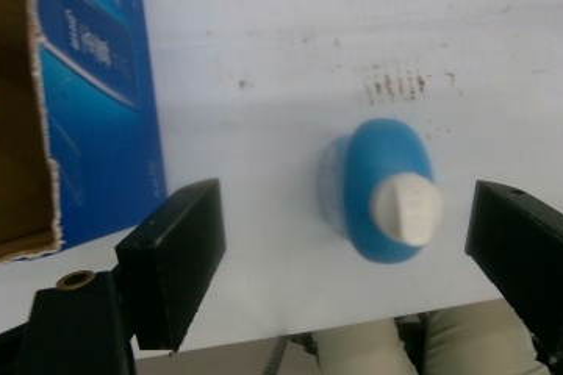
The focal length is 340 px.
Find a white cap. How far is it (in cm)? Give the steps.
Location: (405, 202)
Endpoints: (373, 191), (438, 223)
Apparent size = √((438 - 373)² + (223 - 191)²) = 72 px
Real size ≈ 3.2 cm
Depth = focal length × real size / apparent size = 340 × 3.2 / 72 = 15.1 cm
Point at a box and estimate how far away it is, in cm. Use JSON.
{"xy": [74, 183], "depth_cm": 18.7}
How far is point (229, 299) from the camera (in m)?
0.343
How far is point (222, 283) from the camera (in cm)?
34.2
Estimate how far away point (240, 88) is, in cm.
33.4
